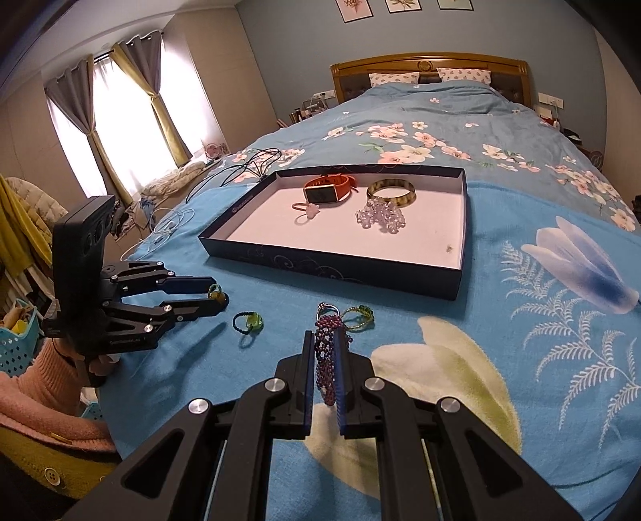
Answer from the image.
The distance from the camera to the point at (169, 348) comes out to 20.7 cm.
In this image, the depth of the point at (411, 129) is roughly 69.3 cm.
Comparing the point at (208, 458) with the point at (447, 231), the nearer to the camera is the point at (208, 458).
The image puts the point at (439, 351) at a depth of 14.3 cm.
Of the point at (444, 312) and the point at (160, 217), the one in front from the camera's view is the point at (444, 312).
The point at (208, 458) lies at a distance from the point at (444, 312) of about 16.7 cm.
